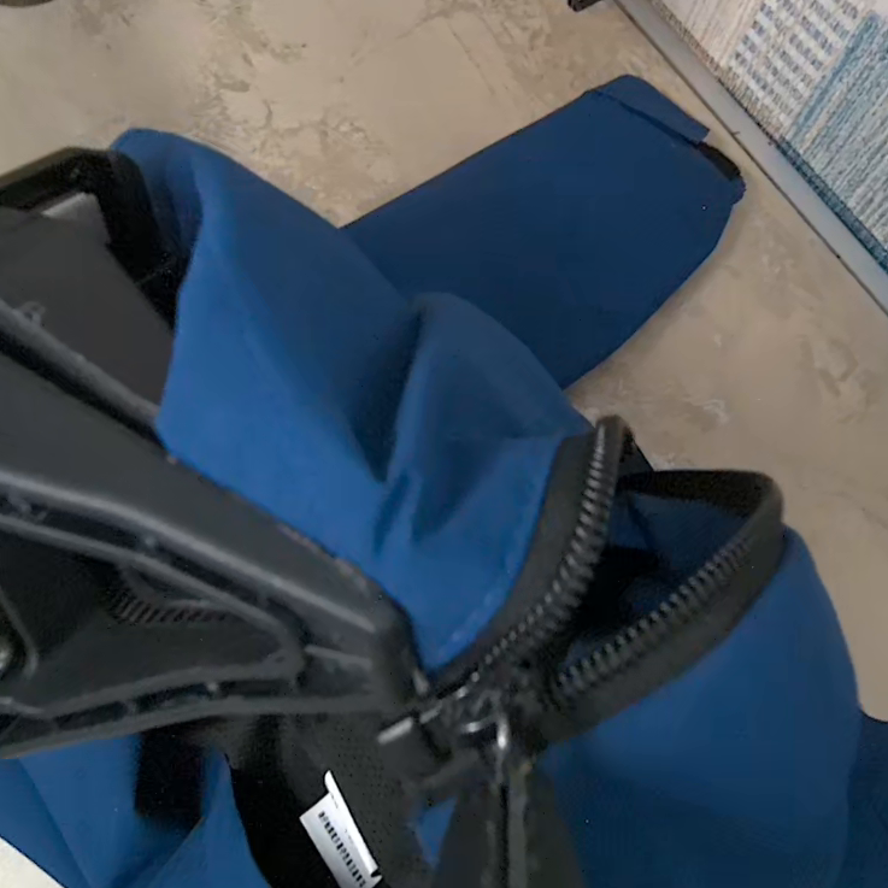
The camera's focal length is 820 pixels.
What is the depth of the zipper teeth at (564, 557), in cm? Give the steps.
Physical span ≈ 3.1 cm
Edge pixels: (514, 655), (626, 438)
Span in pixels = sqrt((626 - 514)^2 + (655 - 438)^2) = 244 px
Distance from the camera = focal length * physical span / span in pixels = 820 * 3.1 / 244 = 10.4 cm
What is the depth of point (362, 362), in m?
0.11
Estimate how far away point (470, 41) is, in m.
0.59
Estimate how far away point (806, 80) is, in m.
0.56
